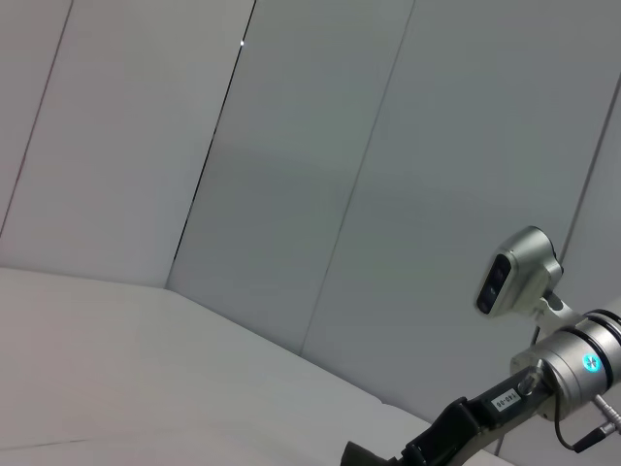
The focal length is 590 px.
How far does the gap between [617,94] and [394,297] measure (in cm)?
44.5

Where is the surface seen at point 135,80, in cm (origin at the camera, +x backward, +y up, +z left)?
(-109.0, 28.8, 30.9)

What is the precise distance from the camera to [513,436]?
0.85 m

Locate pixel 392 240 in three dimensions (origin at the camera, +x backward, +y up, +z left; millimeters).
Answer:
(-1004, -5, -150)

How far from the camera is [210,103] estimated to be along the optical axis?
4.066 ft

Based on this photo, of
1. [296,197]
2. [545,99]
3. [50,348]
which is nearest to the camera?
[50,348]

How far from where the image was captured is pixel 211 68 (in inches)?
47.99

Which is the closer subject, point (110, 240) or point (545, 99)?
point (545, 99)

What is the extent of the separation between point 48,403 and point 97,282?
1.942ft

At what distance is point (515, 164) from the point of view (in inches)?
35.77

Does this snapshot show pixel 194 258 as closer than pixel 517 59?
No

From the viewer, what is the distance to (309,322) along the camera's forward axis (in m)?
1.07

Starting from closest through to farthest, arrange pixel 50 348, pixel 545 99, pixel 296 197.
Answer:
pixel 50 348 < pixel 545 99 < pixel 296 197

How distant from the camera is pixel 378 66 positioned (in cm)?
107.5

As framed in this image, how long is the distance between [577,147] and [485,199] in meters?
0.15

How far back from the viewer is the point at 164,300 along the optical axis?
1.15 meters

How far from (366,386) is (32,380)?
1.811 feet

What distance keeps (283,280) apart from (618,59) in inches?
25.55

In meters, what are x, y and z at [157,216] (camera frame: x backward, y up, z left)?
(-1.209, 0.043, 0.299)

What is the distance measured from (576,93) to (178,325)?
0.72m

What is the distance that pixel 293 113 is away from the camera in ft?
3.83

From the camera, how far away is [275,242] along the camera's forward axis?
114.4 centimetres

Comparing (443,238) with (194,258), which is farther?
(194,258)
